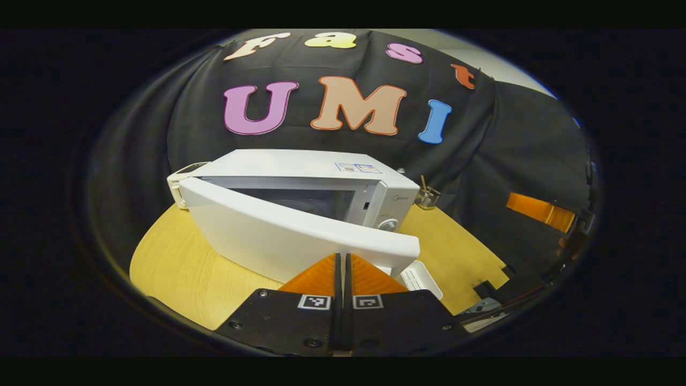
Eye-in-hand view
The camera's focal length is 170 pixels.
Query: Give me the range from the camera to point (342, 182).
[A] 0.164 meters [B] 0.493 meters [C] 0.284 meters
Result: C
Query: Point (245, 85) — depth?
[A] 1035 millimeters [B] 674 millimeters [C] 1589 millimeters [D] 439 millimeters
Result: D
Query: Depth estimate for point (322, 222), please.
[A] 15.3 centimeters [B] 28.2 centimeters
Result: A
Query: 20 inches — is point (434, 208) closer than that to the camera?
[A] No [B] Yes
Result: A
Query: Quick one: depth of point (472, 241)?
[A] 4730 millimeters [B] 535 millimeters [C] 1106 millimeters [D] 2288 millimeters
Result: B
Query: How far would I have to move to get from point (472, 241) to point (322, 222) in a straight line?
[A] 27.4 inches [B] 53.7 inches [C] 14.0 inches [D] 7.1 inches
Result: A
